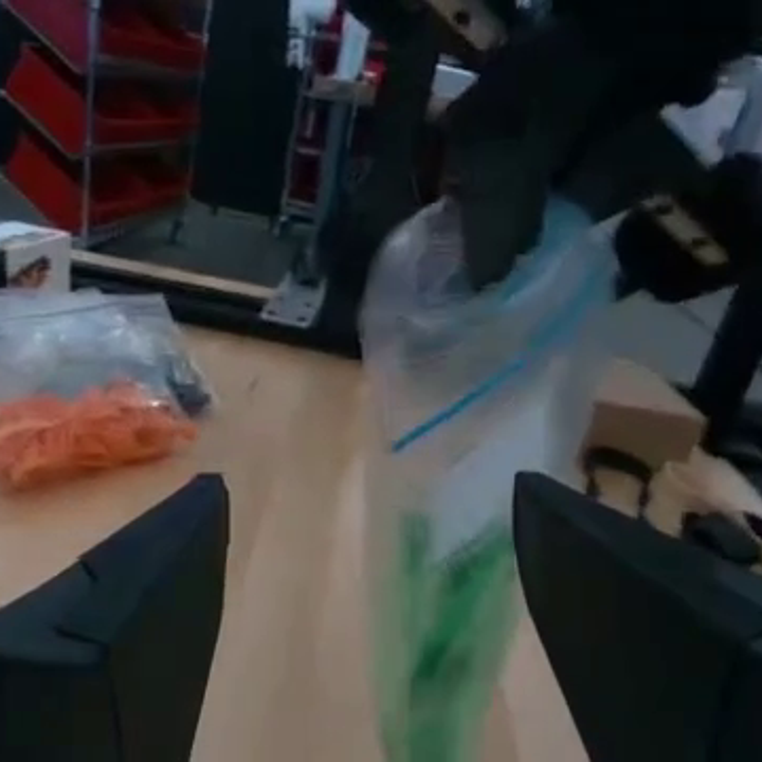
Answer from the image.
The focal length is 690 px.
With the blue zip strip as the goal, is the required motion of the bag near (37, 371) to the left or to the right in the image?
right
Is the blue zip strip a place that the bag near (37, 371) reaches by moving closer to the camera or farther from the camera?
closer
